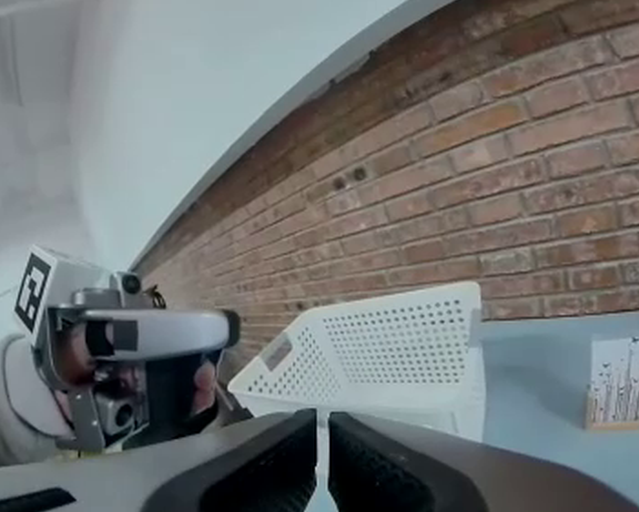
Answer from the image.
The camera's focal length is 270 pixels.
Depth of the spot at (250, 186) from the viewer?
Options: 95.3 centimeters | 177.6 centimeters
95.3 centimeters
Out of the spot at (263, 110) and the spot at (394, 390), which is closer in?
Options: the spot at (263, 110) | the spot at (394, 390)
the spot at (394, 390)
Could you work out the distance between the spot at (394, 390) and the spot at (299, 392)?
Options: 10.1 centimeters | 19.4 centimeters
19.4 centimeters
Quick one: depth of the spot at (470, 86)?
Options: 44.6 centimeters | 80.5 centimeters
44.6 centimeters
depth from camera for the spot at (172, 106)
Options: 237.4 centimeters | 82.9 centimeters | 140.3 centimeters
82.9 centimeters
Has the spot at (299, 392) got more than 79 centimeters of space between it and the camera?
Options: Yes | No
No
What distance is the spot at (352, 97) from the camera at?
Options: 111.1 centimeters | 32.7 centimeters | 60.3 centimeters | 204.6 centimeters
60.3 centimeters
